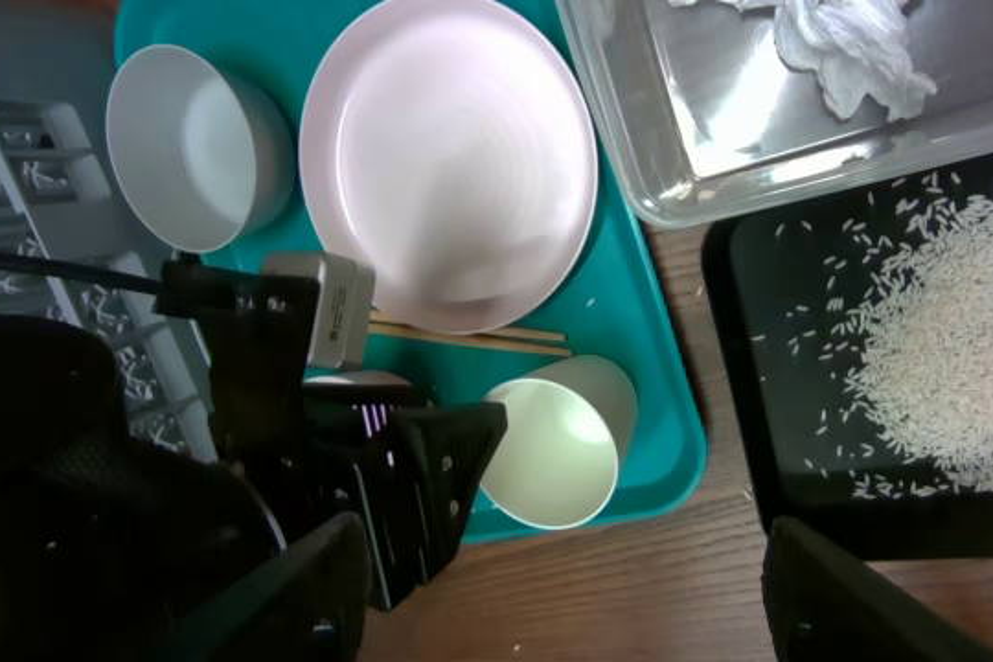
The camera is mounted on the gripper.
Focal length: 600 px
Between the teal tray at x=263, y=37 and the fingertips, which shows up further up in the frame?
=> the teal tray at x=263, y=37
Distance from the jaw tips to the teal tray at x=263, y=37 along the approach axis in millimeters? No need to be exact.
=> 332
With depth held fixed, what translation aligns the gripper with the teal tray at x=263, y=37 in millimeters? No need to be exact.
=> 186 left, 83 up
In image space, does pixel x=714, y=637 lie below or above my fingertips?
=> below
